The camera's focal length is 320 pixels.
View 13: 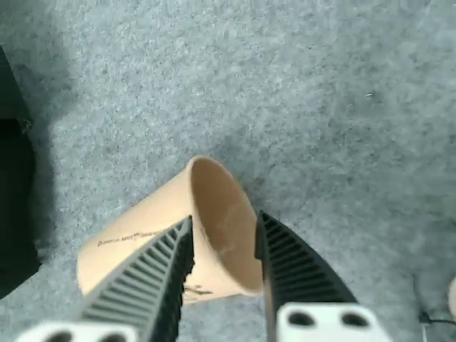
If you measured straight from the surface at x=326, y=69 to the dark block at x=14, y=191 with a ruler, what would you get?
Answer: 9.9in
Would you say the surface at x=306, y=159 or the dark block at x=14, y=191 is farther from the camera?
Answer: the dark block at x=14, y=191
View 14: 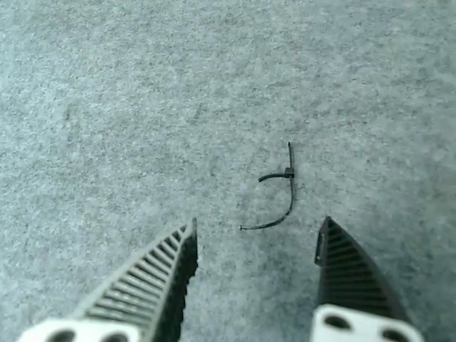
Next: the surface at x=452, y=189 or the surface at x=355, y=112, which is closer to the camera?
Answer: the surface at x=452, y=189
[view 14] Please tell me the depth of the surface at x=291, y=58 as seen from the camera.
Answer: 9.5in
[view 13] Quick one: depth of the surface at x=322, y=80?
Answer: 8.3in
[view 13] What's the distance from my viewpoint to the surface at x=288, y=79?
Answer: 8.5in
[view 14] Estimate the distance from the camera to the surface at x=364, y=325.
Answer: 2.8in
